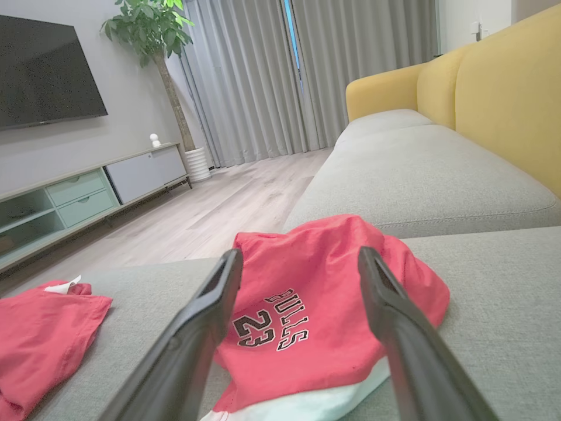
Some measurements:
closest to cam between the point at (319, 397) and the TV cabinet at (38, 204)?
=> point at (319, 397)
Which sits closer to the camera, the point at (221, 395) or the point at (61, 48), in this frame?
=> point at (221, 395)
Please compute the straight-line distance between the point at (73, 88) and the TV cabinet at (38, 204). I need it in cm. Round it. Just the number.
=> 104
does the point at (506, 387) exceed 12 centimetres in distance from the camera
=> yep
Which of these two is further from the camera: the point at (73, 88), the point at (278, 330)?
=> point at (73, 88)
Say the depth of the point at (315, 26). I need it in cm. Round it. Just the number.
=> 326
